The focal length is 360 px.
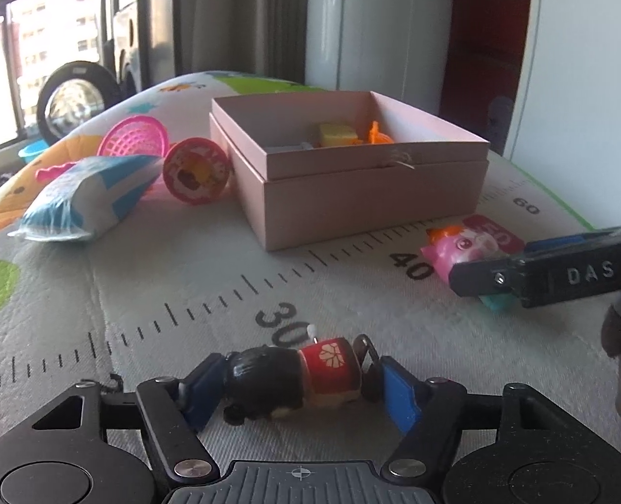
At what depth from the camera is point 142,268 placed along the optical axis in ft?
0.72

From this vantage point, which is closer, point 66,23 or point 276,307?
point 276,307

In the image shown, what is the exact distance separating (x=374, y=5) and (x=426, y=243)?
588 mm

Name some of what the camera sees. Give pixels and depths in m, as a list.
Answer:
- open pink box [347, 173]: 0.229 m
- blue-white packet [90, 195]: 0.226 m
- small doll [294, 382]: 0.124 m
- pink basket [136, 137]: 0.305 m
- round pink toy [197, 171]: 0.280 m

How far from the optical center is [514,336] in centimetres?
18.8

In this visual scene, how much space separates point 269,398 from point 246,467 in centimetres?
6.3

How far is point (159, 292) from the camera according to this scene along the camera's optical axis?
0.20 m

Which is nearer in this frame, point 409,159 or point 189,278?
point 189,278

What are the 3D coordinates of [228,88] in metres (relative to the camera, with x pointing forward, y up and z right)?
(0.541, 0.269, -0.130)

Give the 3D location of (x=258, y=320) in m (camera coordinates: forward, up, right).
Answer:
(0.191, -0.036, -0.028)

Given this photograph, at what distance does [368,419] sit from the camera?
145mm

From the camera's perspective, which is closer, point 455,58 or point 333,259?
point 333,259

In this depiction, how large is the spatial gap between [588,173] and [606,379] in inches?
19.30

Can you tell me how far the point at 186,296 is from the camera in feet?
0.66

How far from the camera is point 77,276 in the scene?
0.689 ft

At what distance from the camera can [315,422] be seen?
143mm

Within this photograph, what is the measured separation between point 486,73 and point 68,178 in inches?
39.12

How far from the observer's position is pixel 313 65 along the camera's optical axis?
2.470 feet
